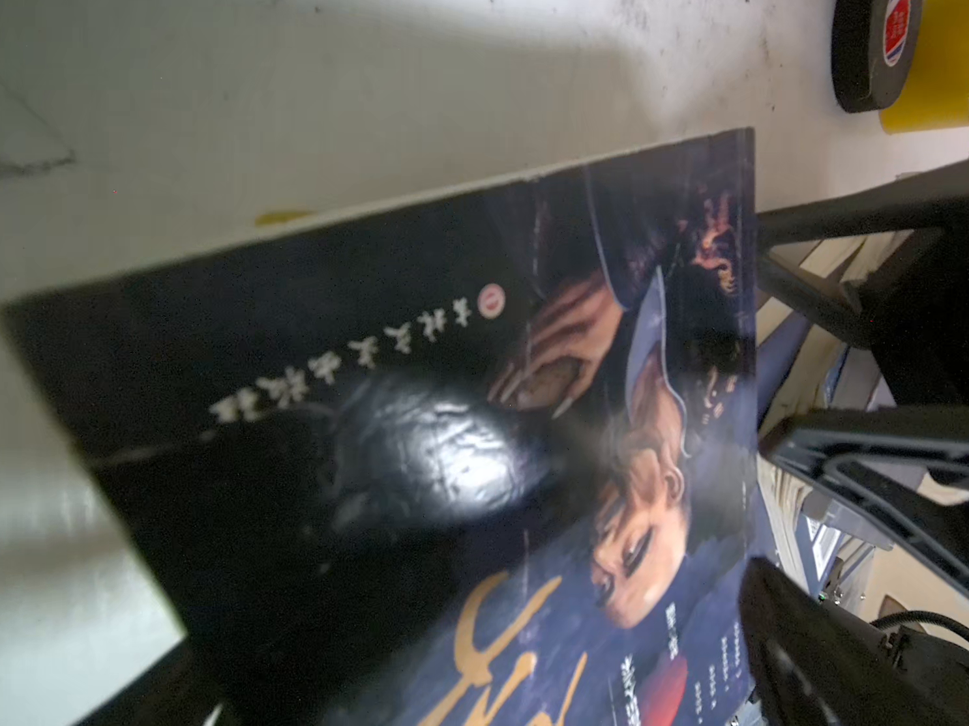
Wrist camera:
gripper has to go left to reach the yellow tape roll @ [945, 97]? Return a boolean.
false

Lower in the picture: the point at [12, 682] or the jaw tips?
the point at [12, 682]

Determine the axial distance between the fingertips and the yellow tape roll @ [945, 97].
0.260 metres

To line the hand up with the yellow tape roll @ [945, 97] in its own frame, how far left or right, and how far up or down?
0.278 metres to the right, then 0.089 metres up

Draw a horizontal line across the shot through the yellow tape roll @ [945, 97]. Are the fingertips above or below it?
below

